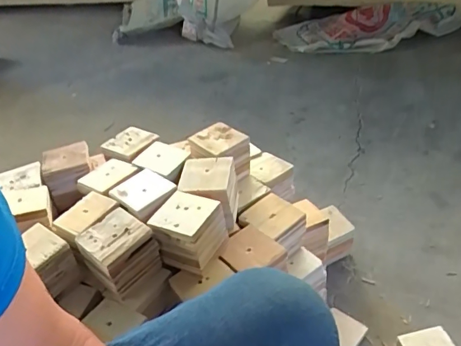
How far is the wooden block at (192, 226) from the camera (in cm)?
75.2
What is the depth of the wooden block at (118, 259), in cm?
73.3
